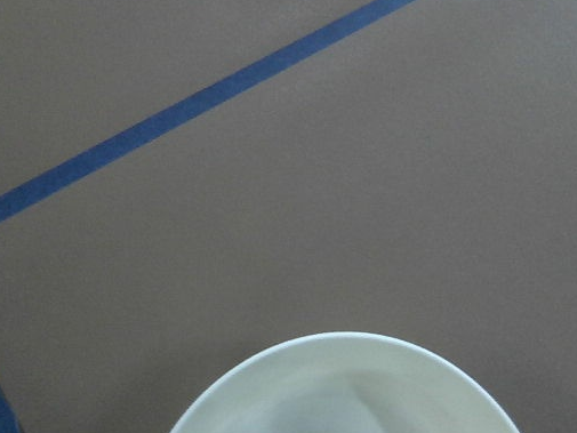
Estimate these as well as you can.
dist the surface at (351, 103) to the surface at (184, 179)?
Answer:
approx 8.1 cm
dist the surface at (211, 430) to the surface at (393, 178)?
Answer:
approx 12.5 cm
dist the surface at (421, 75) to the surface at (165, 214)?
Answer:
approx 13.1 cm
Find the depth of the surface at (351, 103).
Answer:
Close to 23.9 cm.
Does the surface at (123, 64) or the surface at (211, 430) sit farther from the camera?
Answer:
The surface at (123, 64), by depth.
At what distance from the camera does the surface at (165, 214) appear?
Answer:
Estimated at 21.7 cm.
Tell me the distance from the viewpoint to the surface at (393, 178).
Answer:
Approximately 22.8 cm.
